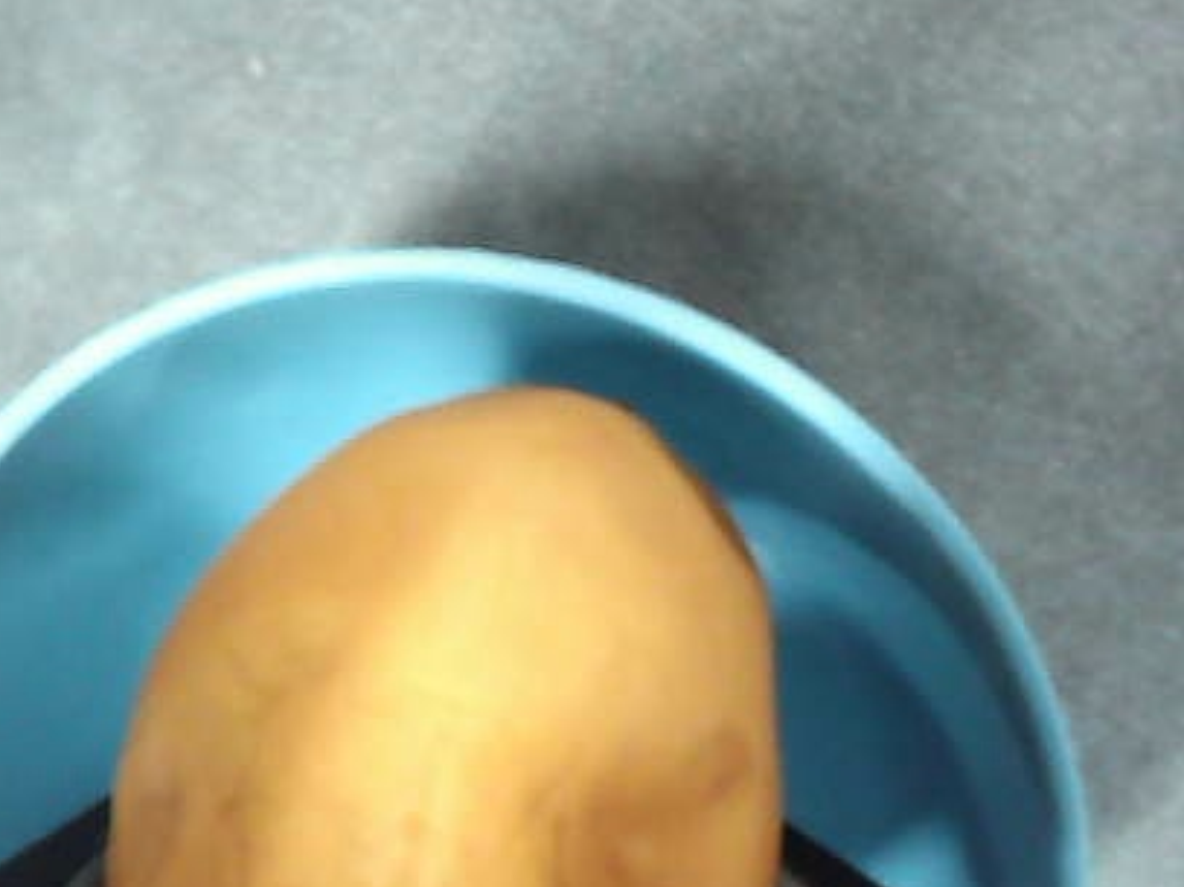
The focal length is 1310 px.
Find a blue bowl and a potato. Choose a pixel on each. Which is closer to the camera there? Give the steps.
Blue bowl: at (48, 565), depth ~ 14.0 cm
Potato: at (449, 839), depth ~ 8.3 cm
Depths: 8.3 < 14.0
Closer: potato
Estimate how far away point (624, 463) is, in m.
0.101
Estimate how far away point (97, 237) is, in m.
0.173
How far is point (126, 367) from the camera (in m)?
0.119
